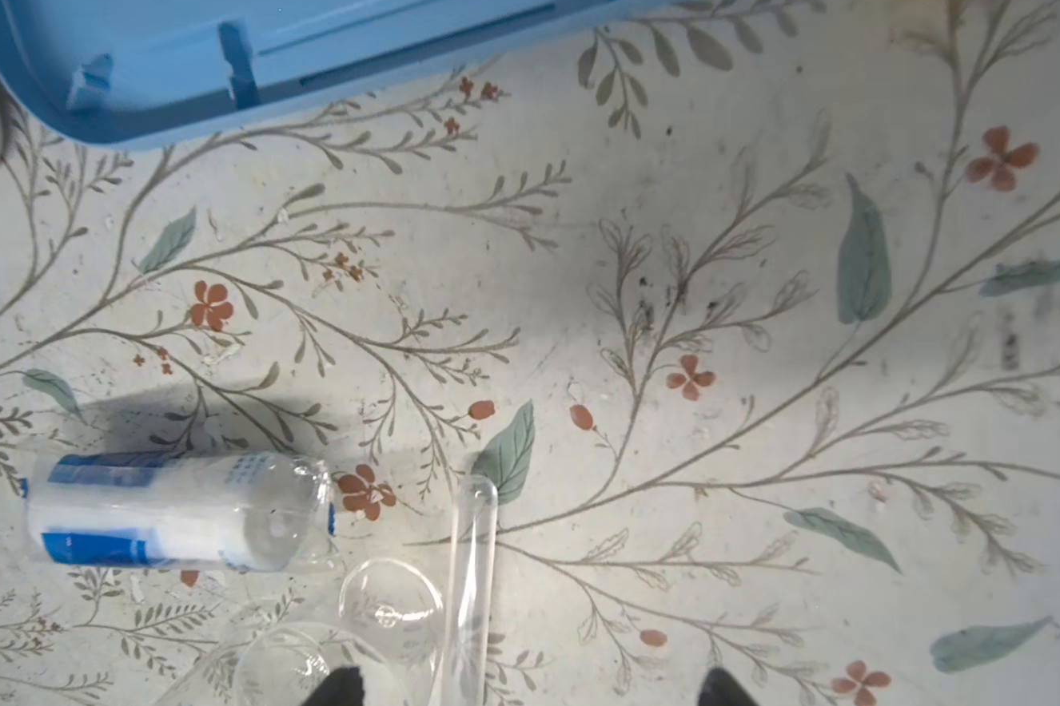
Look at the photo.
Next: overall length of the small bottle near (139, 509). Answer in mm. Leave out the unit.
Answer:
95
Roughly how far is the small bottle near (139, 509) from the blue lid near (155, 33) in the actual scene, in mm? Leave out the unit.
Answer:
128
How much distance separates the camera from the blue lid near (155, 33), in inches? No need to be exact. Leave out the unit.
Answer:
6
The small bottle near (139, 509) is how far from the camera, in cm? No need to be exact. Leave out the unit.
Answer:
16
